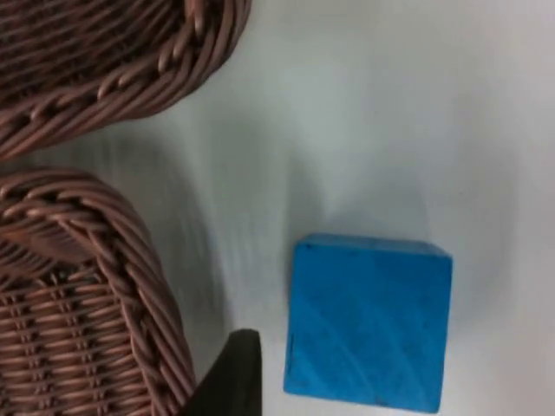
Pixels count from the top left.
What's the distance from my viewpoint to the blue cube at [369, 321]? 17 centimeters
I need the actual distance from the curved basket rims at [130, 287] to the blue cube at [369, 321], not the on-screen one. 7 centimeters
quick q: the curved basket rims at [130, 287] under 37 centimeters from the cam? yes
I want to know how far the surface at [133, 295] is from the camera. 16 centimeters
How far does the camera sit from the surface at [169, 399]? 16 centimeters
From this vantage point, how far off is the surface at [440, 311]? 16 centimeters
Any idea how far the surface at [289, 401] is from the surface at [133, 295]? 9 centimeters
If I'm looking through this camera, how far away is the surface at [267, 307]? 22 centimeters
